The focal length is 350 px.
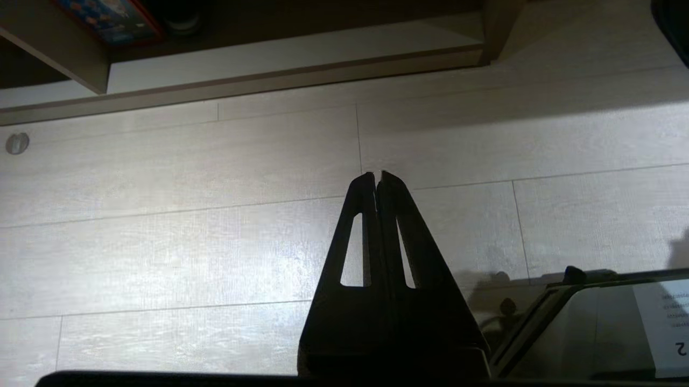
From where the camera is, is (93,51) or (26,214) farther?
(26,214)

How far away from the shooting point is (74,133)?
32.06 inches

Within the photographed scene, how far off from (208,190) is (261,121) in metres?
0.19

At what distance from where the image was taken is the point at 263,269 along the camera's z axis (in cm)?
68.7

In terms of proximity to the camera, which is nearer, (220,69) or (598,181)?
(598,181)

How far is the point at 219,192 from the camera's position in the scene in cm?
73.7

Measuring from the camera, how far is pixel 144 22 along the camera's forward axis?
2.273 ft

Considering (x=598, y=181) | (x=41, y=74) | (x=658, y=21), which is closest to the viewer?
(x=598, y=181)

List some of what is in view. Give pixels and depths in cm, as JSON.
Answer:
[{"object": "pale base board", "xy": [296, 59], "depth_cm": 69.7}]

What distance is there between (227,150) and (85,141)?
353 millimetres

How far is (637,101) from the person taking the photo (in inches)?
26.37

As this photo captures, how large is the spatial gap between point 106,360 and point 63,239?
28.3 centimetres

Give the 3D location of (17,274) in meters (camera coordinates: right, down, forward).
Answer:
(-0.719, 0.172, 0.762)

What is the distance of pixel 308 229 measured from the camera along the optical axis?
69.5 cm

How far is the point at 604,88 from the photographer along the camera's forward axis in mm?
682

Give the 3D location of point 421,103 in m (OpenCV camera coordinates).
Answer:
(0.157, -0.192, 0.724)

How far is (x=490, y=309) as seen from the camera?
24.59 inches

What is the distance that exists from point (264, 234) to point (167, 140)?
318 mm
